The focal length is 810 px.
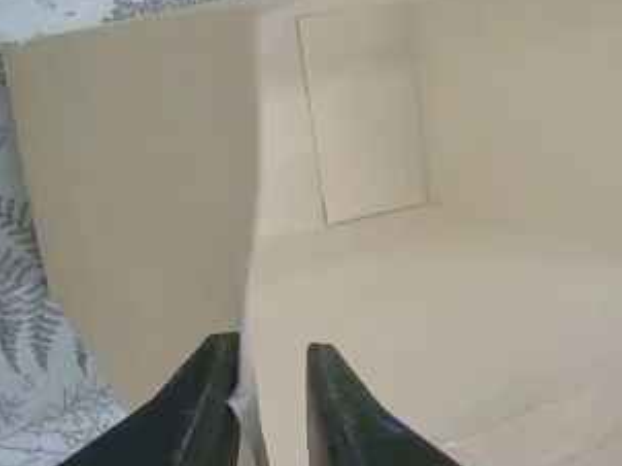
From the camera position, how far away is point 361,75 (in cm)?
40.7

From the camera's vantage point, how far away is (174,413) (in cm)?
10.0

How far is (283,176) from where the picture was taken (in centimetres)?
39.7

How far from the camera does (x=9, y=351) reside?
1.182 feet

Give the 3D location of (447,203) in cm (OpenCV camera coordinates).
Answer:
(6.9, -1.5, 41.2)

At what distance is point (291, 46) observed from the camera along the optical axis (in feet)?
1.28

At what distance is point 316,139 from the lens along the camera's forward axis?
40.2cm

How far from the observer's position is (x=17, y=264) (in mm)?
357

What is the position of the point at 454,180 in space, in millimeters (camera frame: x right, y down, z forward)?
(70, -26, 403)

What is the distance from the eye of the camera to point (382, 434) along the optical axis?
9.5cm

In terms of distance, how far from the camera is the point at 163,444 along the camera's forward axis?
0.09 metres
